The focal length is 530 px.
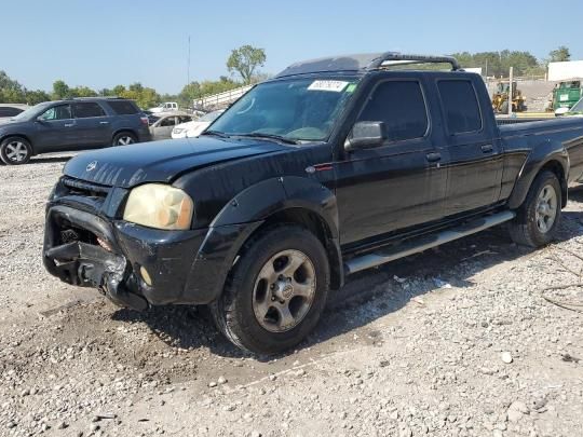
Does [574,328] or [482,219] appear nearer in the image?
[574,328]

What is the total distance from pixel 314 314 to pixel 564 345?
1.69 m

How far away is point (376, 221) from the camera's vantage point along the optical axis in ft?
13.2

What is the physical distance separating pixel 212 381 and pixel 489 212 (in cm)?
339

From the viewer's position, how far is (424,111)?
4401mm

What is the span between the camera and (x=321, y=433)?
2.70 m

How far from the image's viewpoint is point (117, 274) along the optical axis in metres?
3.15

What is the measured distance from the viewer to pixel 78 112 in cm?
1480

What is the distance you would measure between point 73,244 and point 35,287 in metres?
1.47

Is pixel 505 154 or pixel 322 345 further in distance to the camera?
pixel 505 154

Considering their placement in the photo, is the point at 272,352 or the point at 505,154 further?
the point at 505,154

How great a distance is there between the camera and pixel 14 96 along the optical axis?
6849 centimetres

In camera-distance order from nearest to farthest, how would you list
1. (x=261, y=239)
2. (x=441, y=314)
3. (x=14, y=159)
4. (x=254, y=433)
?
(x=254, y=433), (x=261, y=239), (x=441, y=314), (x=14, y=159)

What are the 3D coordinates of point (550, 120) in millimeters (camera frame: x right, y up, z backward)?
(2951, 1121, -5933)

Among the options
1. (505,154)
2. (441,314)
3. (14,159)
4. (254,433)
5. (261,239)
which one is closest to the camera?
(254,433)

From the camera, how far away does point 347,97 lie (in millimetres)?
3916

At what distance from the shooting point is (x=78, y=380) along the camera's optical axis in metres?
3.21

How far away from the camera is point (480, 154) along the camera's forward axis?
4.82m

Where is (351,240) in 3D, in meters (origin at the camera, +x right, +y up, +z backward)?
(0.45, -0.16, -3.92)

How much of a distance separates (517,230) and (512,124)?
118cm

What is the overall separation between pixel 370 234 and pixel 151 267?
1772 millimetres

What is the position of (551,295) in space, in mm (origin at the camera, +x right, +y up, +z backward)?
(2179, -643, -4400)

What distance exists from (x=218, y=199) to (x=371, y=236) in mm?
1472
